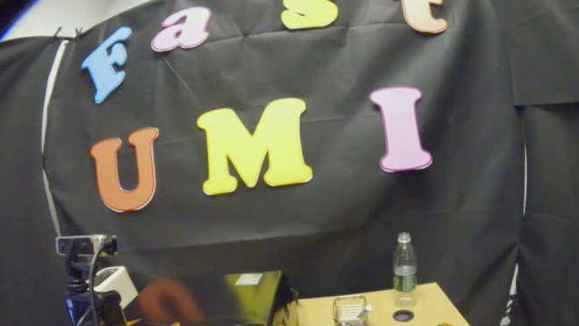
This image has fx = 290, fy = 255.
- camera to the small metal holder near column 350, row 322 longer than camera to the spot at pixel column 482, row 283?
[a] Yes
[b] No
- b
- From this vantage point, how far off is the spot at pixel column 318, row 22?
[a] 74.1 inches
[b] 36.7 inches
[c] 149.6 inches
[d] 18.2 inches
- b
- Find the distance between the spot at pixel column 330, row 141 and the small metal holder near column 350, row 322.
[a] 41.6 inches
[b] 23.6 inches
- b
- is the spot at pixel column 367, row 166 further away than 20 inches from cam
[a] Yes
[b] No
- a
- What's the range from the camera to the spot at pixel column 330, row 141?
[a] 57.2 inches
[b] 13.1 inches
[c] 35.0 inches
[d] 21.4 inches
- c
- At what distance from the camera does the spot at pixel column 258, row 143 appear?
[a] 72.1 inches
[b] 36.2 inches
- b
- What depth would a depth sensor at the camera report for the spot at pixel column 302, row 78?
[a] 36.5 inches
[b] 11.7 inches
[c] 20.6 inches
[d] 6.6 inches
- a
